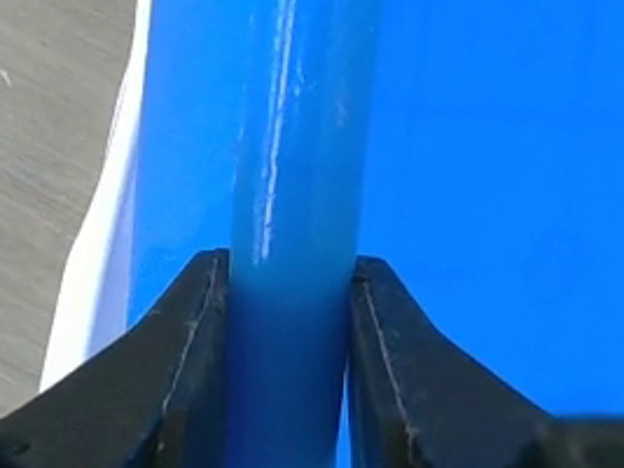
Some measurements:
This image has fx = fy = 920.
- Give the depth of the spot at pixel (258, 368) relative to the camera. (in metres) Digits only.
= 0.126
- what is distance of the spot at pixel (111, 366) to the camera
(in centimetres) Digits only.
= 9.5
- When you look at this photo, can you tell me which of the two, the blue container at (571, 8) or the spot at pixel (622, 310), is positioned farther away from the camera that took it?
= spot at pixel (622, 310)
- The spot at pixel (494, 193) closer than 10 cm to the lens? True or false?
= False.
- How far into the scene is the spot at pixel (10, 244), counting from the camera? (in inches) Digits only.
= 19.9
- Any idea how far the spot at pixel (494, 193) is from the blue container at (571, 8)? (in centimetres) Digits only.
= 5.5
